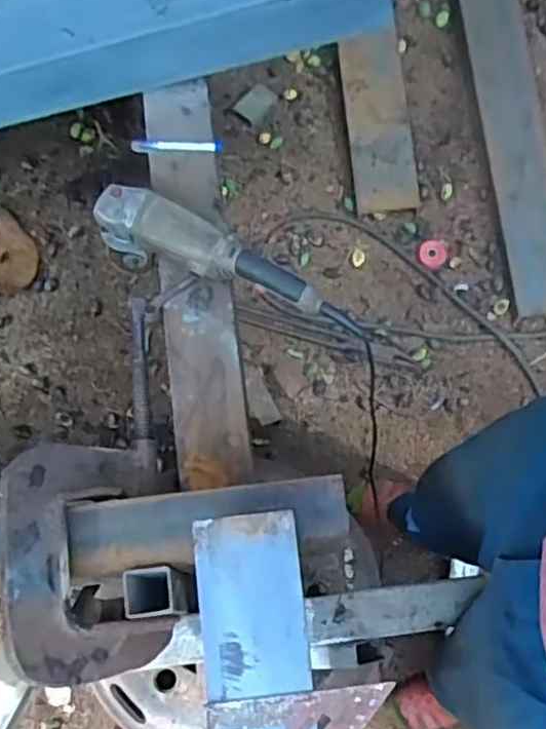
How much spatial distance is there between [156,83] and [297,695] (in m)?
0.913

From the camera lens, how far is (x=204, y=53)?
110.0 cm

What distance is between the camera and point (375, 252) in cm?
157.2

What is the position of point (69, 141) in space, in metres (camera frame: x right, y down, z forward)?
(-0.451, -0.488, 1.715)

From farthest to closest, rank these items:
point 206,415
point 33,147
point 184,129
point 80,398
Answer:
point 33,147 → point 80,398 → point 184,129 → point 206,415

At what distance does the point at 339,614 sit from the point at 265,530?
240mm

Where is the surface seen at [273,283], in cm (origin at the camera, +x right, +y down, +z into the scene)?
(0.2, -10.3, 97.8)

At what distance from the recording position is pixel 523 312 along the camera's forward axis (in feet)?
4.899

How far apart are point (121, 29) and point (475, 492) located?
0.804 m

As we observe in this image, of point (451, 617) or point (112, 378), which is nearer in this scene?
point (451, 617)

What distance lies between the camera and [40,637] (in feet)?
2.344

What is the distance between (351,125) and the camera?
64.07 inches

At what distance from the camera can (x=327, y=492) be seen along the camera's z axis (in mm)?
790

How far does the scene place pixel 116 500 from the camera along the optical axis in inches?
31.27

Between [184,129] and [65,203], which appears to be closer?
[184,129]

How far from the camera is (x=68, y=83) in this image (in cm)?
115.0

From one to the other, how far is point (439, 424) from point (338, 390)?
0.218m

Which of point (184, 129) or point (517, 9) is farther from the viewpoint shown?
point (517, 9)

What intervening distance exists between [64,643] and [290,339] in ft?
2.892

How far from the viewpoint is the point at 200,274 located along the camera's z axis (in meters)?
1.007

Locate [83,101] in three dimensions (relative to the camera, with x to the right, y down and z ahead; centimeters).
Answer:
(-29.0, -40.0, 119.4)

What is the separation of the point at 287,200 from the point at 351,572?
86.4 centimetres

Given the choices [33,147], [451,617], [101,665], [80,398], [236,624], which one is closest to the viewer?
[236,624]
